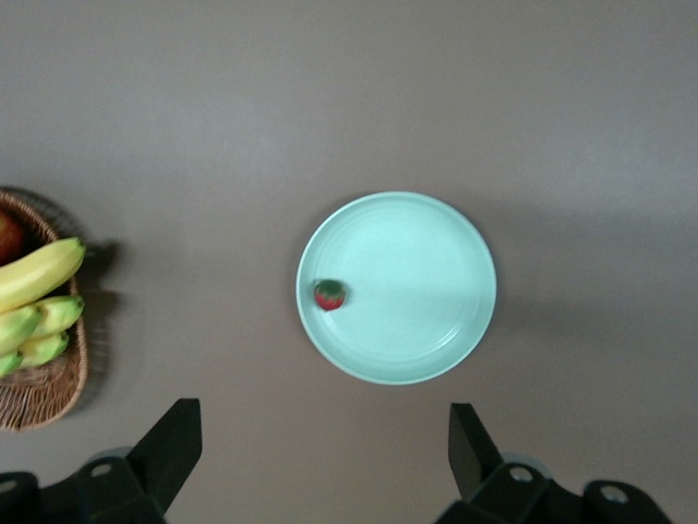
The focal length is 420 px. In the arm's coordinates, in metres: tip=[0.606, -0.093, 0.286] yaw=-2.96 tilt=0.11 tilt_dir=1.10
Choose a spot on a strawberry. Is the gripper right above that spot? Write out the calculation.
Strawberry: at (331, 292)
Where the gripper would land: (361, 278)
Offset right in the image ~ -0.030 m
Offset up in the image ~ -0.011 m
Image right, in the arm's axes = (cos(yaw), sin(yaw)) = (cos(-2.96), sin(-2.96)) = (-0.984, -0.181)
Image up, in the arm's axes = (-sin(yaw), cos(yaw)) = (0.181, -0.984)
Move = offset right * image right + offset up * image up = -0.030 * (-0.984, -0.181) + (-0.011) * (0.181, -0.984) = (0.028, 0.016) m
New position = tip + move = (0.606, -0.093) + (0.028, 0.016) = (0.634, -0.077) m
Distance to move = sqrt(0.028**2 + 0.016**2) = 0.032 m
Lined up (within 0.02 m)? 0.032 >= 0.02, so no
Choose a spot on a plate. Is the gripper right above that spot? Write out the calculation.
Plate: at (412, 264)
Where the gripper would land: (361, 278)
Offset right in the image ~ 0.054 m
Offset up in the image ~ 0.015 m
Image right, in the arm's axes = (cos(yaw), sin(yaw)) = (cos(-2.96), sin(-2.96)) = (-0.984, -0.181)
Image up, in the arm's axes = (-sin(yaw), cos(yaw)) = (0.181, -0.984)
Move = offset right * image right + offset up * image up = 0.054 * (-0.984, -0.181) + 0.015 * (0.181, -0.984) = (-0.050, -0.025) m
New position = tip + move = (0.606, -0.093) + (-0.050, -0.025) = (0.556, -0.118) m
Distance to move = sqrt((-0.050)**2 + (-0.025)**2) = 0.056 m
Lined up (within 0.02 m)? 0.056 >= 0.02, so no
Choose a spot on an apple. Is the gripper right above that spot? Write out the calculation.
Apple: at (11, 229)
Where the gripper would land: (361, 278)
Offset right in the image ~ -0.354 m
Offset up in the image ~ 0.058 m
Image right, in the arm's axes = (cos(yaw), sin(yaw)) = (cos(-2.96), sin(-2.96)) = (-0.984, -0.181)
Image up, in the arm's axes = (-sin(yaw), cos(yaw)) = (0.181, -0.984)
Move = offset right * image right + offset up * image up = -0.354 * (-0.984, -0.181) + 0.058 * (0.181, -0.984) = (0.359, 0.007) m
New position = tip + move = (0.606, -0.093) + (0.359, 0.007) = (0.965, -0.086) m
Distance to move = sqrt(0.359**2 + 0.007**2) = 0.359 m
Lined up (within 0.02 m)? 0.359 >= 0.02, so no
